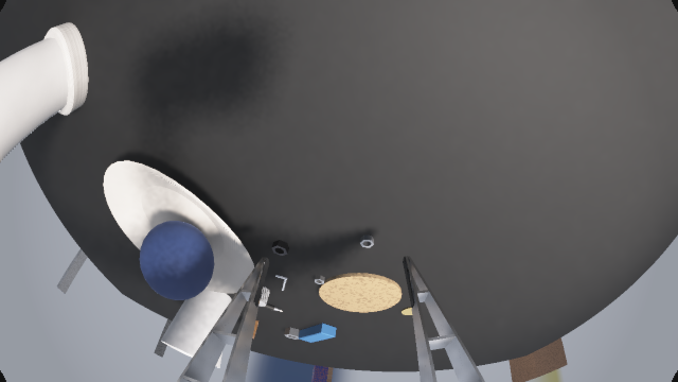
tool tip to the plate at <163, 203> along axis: 0.05 m.
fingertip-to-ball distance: 0.12 m.
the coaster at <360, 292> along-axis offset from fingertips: 0.04 m.
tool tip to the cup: 0.24 m.
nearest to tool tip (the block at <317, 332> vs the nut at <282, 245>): The nut.
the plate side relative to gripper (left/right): Left.
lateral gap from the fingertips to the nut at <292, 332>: Left by 0.08 m.
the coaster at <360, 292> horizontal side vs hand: Right.
